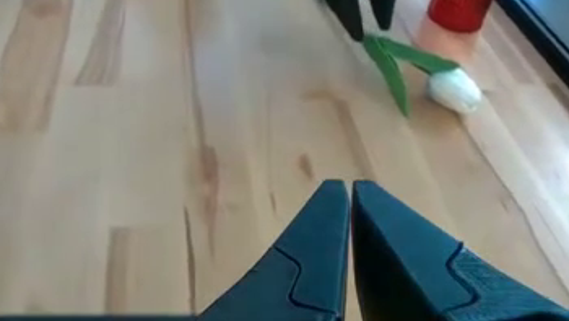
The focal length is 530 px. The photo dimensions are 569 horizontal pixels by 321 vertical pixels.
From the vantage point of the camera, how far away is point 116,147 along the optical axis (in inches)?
14.10

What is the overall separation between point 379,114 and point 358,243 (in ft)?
1.102

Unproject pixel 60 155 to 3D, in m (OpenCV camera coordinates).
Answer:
(-0.144, -0.004, 0.348)

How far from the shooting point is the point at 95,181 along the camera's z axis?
1.107ft

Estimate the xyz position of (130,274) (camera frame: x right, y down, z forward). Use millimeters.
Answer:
(-84, 62, 299)

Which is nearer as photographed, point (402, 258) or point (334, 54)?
point (402, 258)

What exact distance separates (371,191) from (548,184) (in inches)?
13.56

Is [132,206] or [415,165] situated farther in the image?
[415,165]

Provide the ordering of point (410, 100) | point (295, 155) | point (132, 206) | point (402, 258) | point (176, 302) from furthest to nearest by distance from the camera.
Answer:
point (410, 100) → point (295, 155) → point (132, 206) → point (176, 302) → point (402, 258)

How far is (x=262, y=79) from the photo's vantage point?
429mm

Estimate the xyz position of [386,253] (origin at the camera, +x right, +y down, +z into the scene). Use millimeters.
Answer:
(15, 13, 78)

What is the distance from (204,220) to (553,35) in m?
0.408

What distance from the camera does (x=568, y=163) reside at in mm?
410

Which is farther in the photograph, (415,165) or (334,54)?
(334,54)

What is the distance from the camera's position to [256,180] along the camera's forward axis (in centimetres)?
35.6

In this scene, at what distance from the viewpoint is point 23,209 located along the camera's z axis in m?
0.317

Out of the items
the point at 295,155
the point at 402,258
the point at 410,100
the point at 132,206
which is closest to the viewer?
the point at 402,258

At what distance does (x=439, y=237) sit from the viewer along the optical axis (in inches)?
3.11

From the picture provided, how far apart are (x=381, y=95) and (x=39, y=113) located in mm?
259

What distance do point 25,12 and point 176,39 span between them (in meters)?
0.129

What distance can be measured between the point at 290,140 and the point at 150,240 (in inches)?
4.87

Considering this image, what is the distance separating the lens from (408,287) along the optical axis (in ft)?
0.227

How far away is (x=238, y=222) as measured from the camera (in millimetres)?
332
